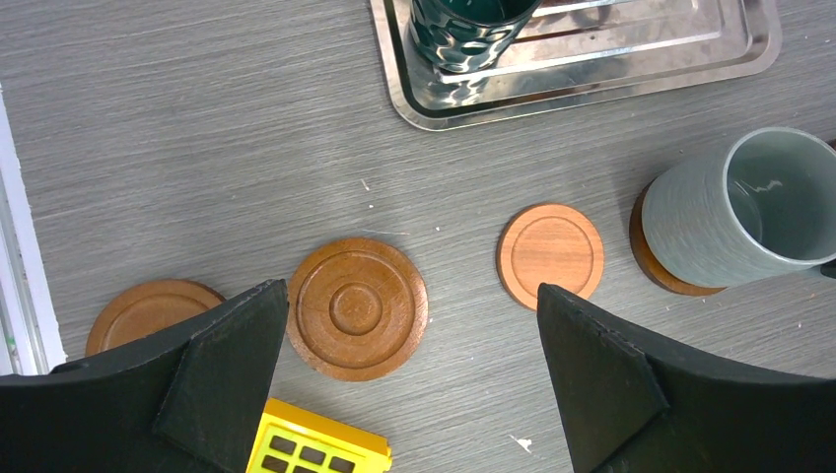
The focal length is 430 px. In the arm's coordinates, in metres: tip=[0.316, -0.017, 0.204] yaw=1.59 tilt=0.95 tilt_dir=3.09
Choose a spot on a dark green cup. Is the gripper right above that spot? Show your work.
Dark green cup: at (462, 30)
Going straight down, the gripper lands at: (391, 280)
Offset right in the picture ≈ 0.042 m
Offset up in the picture ≈ 0.162 m
Picture right, in the arm's axes = (cos(yaw), sin(yaw)) = (cos(1.59), sin(1.59)) = (-0.019, 1.000)
Picture up, in the arm's axes = (-sin(yaw), cos(yaw)) = (-1.000, -0.019)
Move = offset right × picture right + offset up × picture up = 0.042 × (-0.019, 1.000) + 0.162 × (-1.000, -0.019) = (-0.163, 0.039) m
Target = tip + move = (0.316, -0.017) + (-0.163, 0.039) = (0.153, 0.022) m
Length of the move = √((-0.163)² + 0.039²) = 0.168 m
Lined up (within 0.02 m)? 0.168 ≥ 0.02, so no
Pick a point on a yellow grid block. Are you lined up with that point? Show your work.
Yellow grid block: at (306, 443)
Going straight down, the gripper lands at: (391, 280)
Offset right in the picture ≈ -0.060 m
Offset up in the picture ≈ -0.113 m
Picture right, in the arm's axes = (cos(yaw), sin(yaw)) = (cos(1.59), sin(1.59)) = (-0.019, 1.000)
Picture up, in the arm's axes = (-sin(yaw), cos(yaw)) = (-1.000, -0.019)
Move = offset right × picture right + offset up × picture up = -0.060 × (-0.019, 1.000) + (-0.113) × (-1.000, -0.019) = (0.114, -0.058) m
Target = tip + move = (0.316, -0.017) + (0.114, -0.058) = (0.430, -0.075) m
Length of the move = √(0.114² + (-0.058)²) = 0.128 m
Lined up (within 0.02 m)? 0.128 ≥ 0.02, so no
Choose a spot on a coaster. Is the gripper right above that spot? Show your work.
Coaster: at (355, 288)
Going straight down, the gripper lands at: (391, 280)
Offset right in the picture ≈ -0.028 m
Offset up in the picture ≈ -0.005 m
Picture right, in the arm's axes = (cos(yaw), sin(yaw)) = (cos(1.59), sin(1.59)) = (-0.019, 1.000)
Picture up, in the arm's axes = (-sin(yaw), cos(yaw)) = (-1.000, -0.019)
Move = offset right × picture right + offset up × picture up = -0.028 × (-0.019, 1.000) + (-0.005) × (-1.000, -0.019) = (0.006, -0.028) m
Target = tip + move = (0.316, -0.017) + (0.006, -0.028) = (0.322, -0.045) m
Length of the move = √(0.006² + (-0.028)²) = 0.029 m
Lined up (within 0.02 m)? 0.029 ≥ 0.02, so no
